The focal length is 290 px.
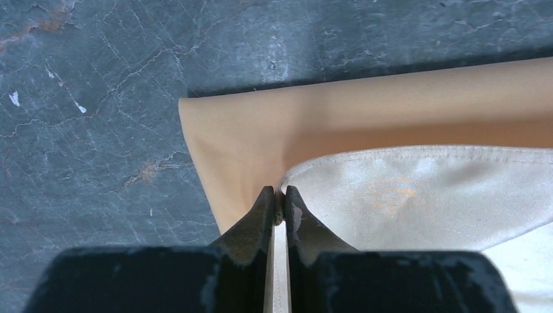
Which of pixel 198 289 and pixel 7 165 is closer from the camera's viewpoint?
pixel 198 289

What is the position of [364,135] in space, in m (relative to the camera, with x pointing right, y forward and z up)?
(0.046, 0.149, 0.011)

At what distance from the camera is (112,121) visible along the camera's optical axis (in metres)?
0.186

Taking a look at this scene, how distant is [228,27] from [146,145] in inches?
3.70

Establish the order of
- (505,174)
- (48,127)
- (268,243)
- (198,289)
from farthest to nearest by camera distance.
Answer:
(48,127)
(505,174)
(268,243)
(198,289)

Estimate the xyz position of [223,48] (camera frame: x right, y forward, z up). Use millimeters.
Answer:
(-27, 150, 55)

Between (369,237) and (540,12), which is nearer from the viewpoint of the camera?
(540,12)

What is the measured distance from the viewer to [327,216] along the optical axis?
0.579 feet

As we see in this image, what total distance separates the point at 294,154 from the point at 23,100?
0.181 metres

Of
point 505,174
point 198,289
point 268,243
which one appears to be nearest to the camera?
point 198,289

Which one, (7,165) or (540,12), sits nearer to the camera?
(540,12)

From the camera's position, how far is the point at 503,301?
0.030 meters

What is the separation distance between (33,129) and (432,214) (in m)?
0.263

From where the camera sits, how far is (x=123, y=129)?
0.614ft

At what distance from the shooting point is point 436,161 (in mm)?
146

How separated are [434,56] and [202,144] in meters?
0.130

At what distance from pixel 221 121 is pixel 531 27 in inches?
5.87

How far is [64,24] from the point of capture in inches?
6.32

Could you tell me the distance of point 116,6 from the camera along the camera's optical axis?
0.150 m

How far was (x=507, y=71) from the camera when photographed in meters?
0.125

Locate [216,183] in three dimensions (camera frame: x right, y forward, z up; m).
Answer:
(-0.038, 0.184, -0.017)

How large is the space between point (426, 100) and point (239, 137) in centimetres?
9.8

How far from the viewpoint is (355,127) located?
14.9cm
